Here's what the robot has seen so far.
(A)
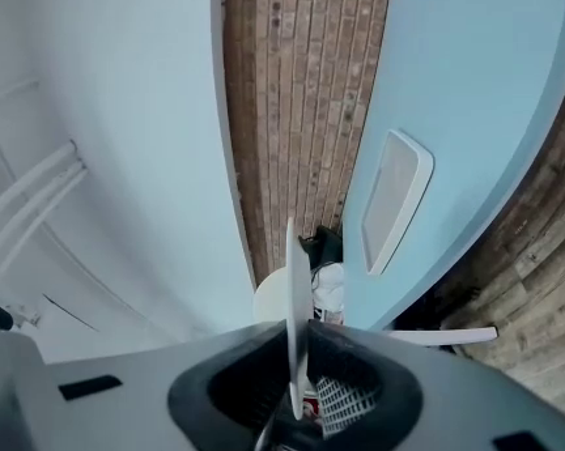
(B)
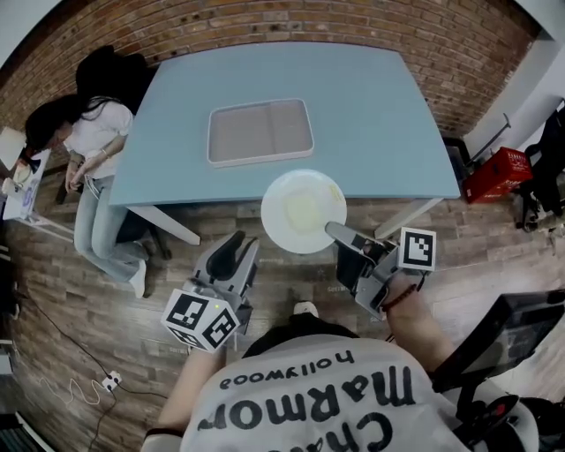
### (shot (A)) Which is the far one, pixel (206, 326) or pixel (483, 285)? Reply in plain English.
pixel (206, 326)

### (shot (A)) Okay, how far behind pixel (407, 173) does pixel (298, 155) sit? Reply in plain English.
It's 70.0 centimeters deeper.

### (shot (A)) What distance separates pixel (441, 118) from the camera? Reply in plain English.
Pixel (441, 118) sits about 24.2 centimeters away.

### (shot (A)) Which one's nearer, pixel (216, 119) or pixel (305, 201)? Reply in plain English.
Pixel (216, 119) is in front.

